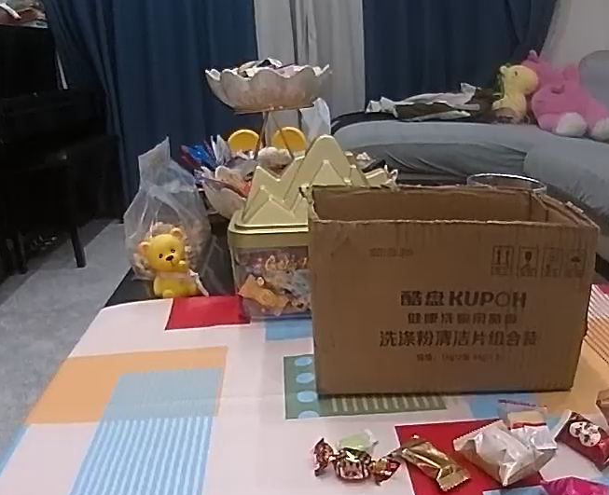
Comparing how far the spot at <599, 295> and the spot at <165, 22> are from the camera, the farther is the spot at <165, 22>.
The spot at <197, 109> lies at a distance from the spot at <48, 271> of about 1.1 m.
Looking through the camera, the spot at <48, 271> is about 2.2 m away.
